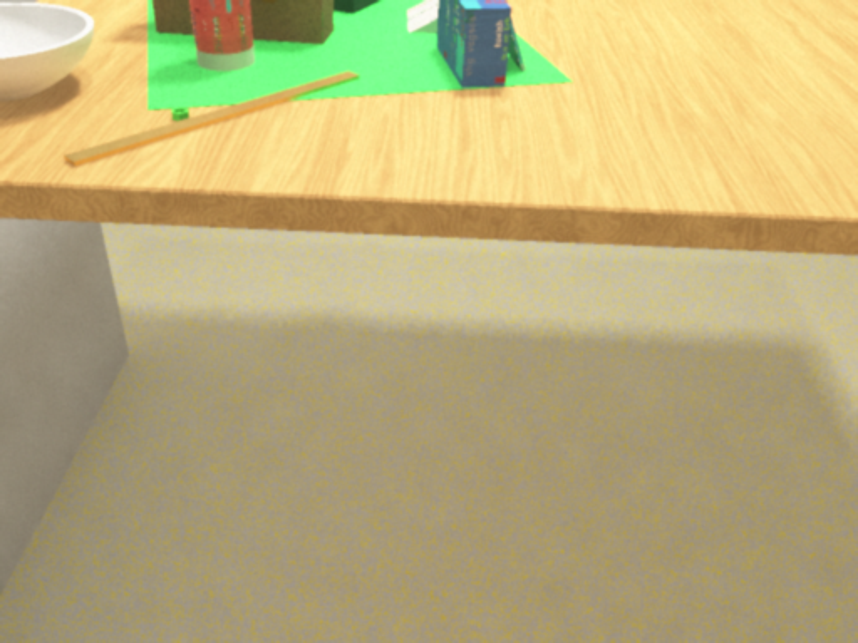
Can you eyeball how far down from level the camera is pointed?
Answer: 35 deg
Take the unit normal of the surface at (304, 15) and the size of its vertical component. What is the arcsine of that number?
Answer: 0 deg
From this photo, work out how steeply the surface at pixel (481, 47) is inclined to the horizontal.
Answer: 90 deg
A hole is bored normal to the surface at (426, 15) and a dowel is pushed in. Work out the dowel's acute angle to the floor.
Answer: 64 deg
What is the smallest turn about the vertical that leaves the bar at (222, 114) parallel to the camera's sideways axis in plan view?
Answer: 47 deg
